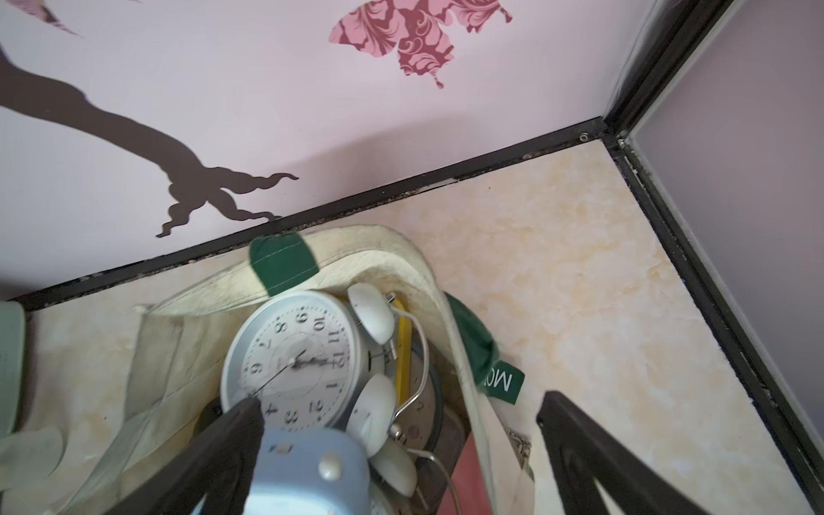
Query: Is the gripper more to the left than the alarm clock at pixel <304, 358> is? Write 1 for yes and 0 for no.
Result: 0
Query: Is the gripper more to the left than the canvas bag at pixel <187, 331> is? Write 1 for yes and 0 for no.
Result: 0
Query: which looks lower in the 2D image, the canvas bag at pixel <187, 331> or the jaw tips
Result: the jaw tips
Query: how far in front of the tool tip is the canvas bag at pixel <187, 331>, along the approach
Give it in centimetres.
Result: ~9.9 cm
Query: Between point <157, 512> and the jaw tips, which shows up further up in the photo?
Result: the jaw tips
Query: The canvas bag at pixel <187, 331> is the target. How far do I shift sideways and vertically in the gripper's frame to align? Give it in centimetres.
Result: 15.8 cm left / 5.7 cm down
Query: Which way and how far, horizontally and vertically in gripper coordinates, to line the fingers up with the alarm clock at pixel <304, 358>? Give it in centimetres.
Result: 7.3 cm left / 7.6 cm down
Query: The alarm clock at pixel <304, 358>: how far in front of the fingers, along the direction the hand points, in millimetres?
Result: ~94 mm
